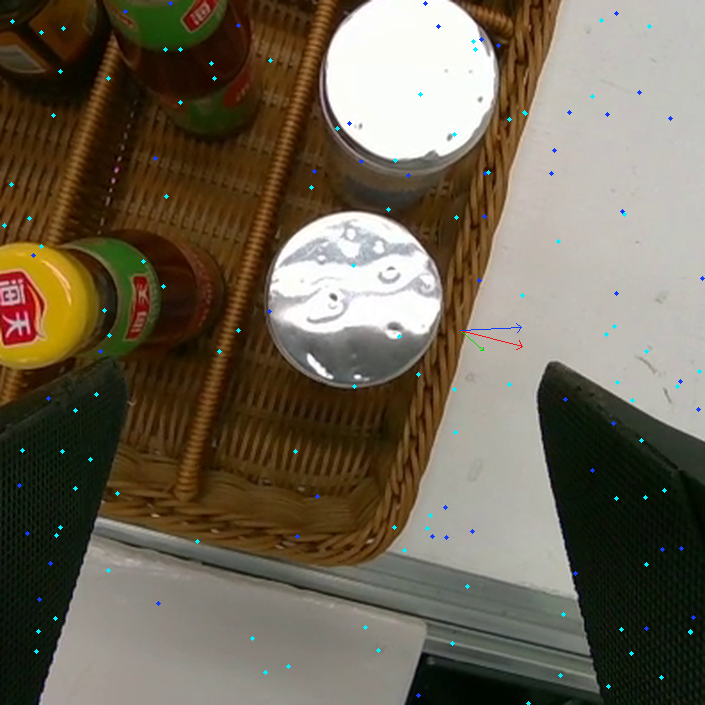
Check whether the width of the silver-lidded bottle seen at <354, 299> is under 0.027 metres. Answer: no
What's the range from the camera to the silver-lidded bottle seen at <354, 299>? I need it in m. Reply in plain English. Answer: Somewhere near 0.223 metres.
